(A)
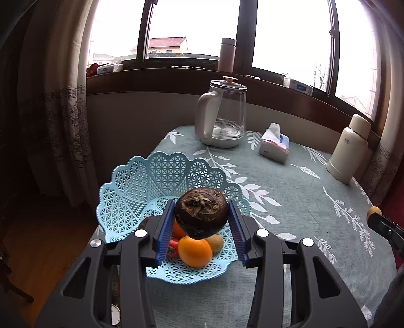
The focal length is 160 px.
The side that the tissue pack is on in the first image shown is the right.
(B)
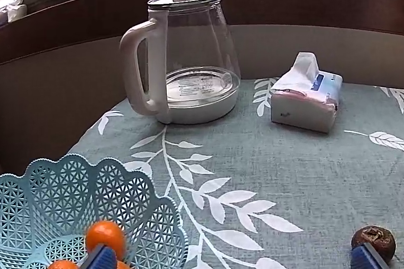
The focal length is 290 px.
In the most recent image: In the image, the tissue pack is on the right.
